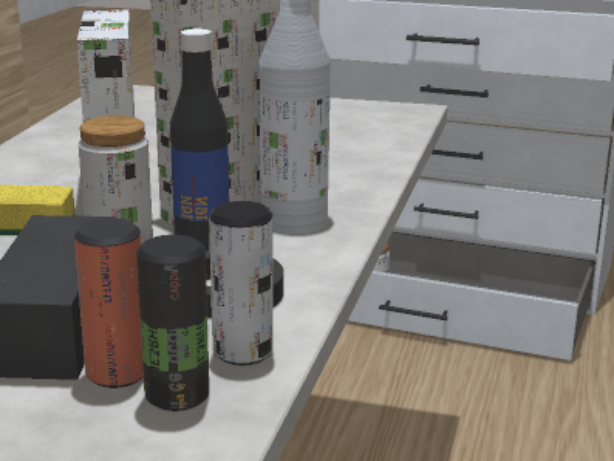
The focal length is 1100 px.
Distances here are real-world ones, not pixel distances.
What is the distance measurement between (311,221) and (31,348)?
16.07 inches

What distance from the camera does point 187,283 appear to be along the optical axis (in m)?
0.83

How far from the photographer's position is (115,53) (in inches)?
46.24

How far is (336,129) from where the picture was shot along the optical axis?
1589 millimetres

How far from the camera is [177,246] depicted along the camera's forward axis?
83.6 cm

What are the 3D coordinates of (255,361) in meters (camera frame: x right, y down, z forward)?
(-0.044, 0.112, 0.936)

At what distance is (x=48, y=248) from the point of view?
3.255 feet

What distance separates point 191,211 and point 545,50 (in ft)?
4.02

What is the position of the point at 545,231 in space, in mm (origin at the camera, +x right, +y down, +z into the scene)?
(516, 2, 2433)

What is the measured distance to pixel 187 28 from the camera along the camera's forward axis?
113.6cm

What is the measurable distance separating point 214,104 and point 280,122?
8.9 centimetres

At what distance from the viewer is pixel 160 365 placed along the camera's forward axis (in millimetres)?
849

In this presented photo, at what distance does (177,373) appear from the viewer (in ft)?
2.79

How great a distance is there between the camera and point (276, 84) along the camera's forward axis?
3.800 feet

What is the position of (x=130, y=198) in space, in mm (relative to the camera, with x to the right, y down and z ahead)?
(-183, -33, 1133)
